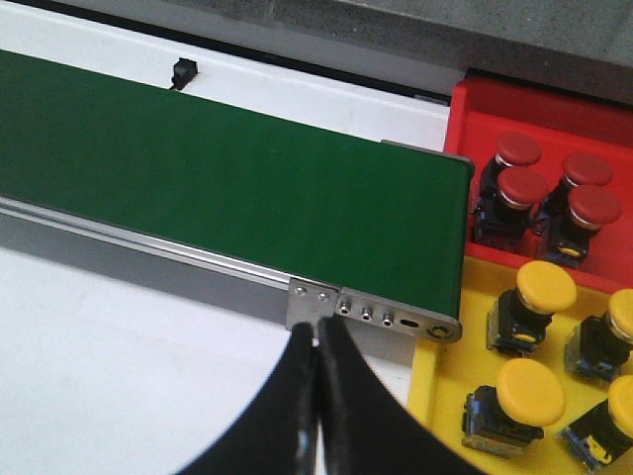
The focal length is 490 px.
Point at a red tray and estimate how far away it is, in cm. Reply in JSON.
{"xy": [489, 108], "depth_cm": 54.7}
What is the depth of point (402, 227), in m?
0.35
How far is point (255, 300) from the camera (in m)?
0.38
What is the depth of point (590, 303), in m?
0.38
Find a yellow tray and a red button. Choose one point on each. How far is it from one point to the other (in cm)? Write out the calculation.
Yellow tray: at (449, 371), depth: about 35.4 cm
Red button: at (517, 147), depth: about 40.3 cm
Gap in the image plane: about 18.3 cm
Depth gap = 40.3 - 35.4 = 4.9 cm
Distance = sqrt(gap in the image plane^2 + depth gap^2) = sqrt(18.3^2 + 4.9^2) = 18.9 cm
